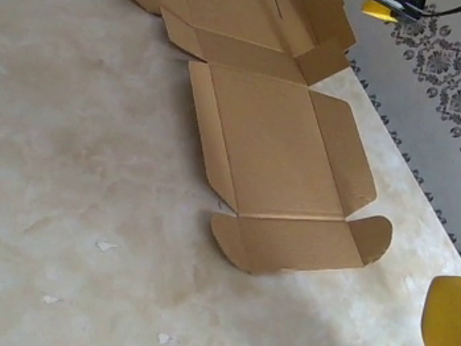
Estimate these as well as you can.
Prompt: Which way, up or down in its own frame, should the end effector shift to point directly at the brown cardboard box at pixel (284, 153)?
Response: Go down.

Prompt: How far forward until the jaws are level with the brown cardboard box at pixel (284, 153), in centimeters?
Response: 36.9 cm along the approach axis.

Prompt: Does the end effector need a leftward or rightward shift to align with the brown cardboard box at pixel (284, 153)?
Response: Should be right.

